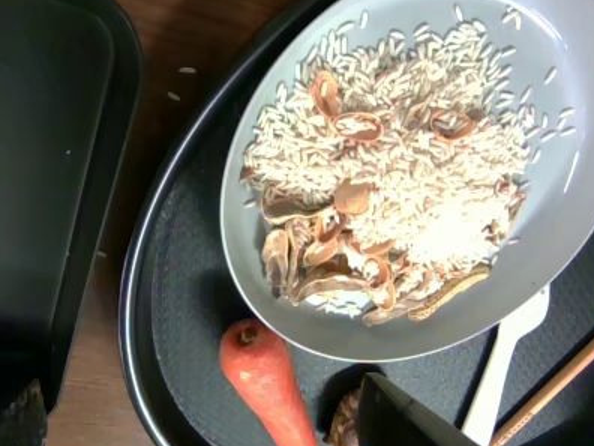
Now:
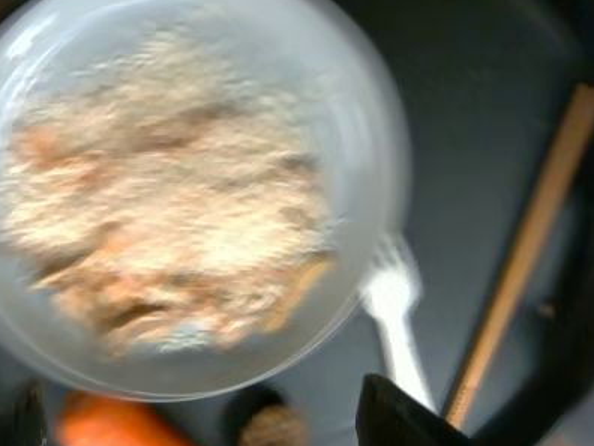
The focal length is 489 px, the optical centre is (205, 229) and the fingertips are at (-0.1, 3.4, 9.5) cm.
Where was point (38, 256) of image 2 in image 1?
[277, 190]
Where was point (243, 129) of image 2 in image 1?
[494, 138]
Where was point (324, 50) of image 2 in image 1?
[585, 89]
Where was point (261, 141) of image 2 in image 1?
[501, 153]
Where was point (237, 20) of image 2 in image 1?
[537, 36]
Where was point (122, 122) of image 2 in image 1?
[410, 95]
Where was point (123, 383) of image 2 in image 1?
[281, 329]
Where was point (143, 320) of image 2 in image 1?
[335, 279]
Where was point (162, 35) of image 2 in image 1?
[466, 26]
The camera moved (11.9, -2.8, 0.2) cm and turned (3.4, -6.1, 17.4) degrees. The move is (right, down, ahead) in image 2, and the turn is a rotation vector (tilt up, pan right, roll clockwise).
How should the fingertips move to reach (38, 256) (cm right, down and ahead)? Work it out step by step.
In image 1: (277, 190)
Lens distortion: small
With the camera's turn undone = (277, 190) rotated by (-3.4, 6.1, -17.4) degrees = (319, 190)
Disparity in x = 319 - 38 = 281 px
Pixels from centre = 319 - 205 = 114 px
Depth = (focal length * move right - pixels from centre * move ahead) / disparity = (489 * 11.9 - 114 * 0.2) / 281 = (5819.1 - 22.8) / 281 = 5796.3 / 281 = 20.6 cm
Right of the camera = (x - centre x) * depth / focal length = (38 - 205) * 20.6 / 489 = -7.0 cm
Down from the camera = (y - centre y) * depth / focal length = (256 - 229) * 20.6 / 489 = 1.1 cm
From the fingertips = (right, down, depth) - fingertips = (-7.0, 1.1, 20.6) - (-0.1, 3.4, 9.5) = (-6.9, -2.3, 11.1) cm
Between the fingers? no
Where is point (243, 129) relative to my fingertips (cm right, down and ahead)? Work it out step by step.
In image 1: (494, 138)
Lens distortion: small
With the camera's turn undone = (494, 138) rotated by (-3.4, 6.1, -17.4) degrees = (524, 68)
Disparity in x = 524 - 243 = 281 px
Pixels from centre = 524 - 205 = 319 px
Depth = (focal length * move right - pixels from centre * move ahead) / disparity = (489 * 11.9 - 319 * 0.2) / 281 = (5819.1 - 63.8) / 281 = 5755.3 / 281 = 20.5 cm
Right of the camera = (x - centre x) * depth / focal length = (243 - 205) * 20.5 / 489 = 1.6 cm
Down from the camera = (y - centre y) * depth / focal length = (129 - 229) * 20.5 / 489 = -4.2 cm
From the fingertips = (right, down, depth) - fingertips = (1.6, -4.2, 20.5) - (-0.1, 3.4, 9.5) = (1.7, -7.6, 11.0) cm
Between the fingers? no
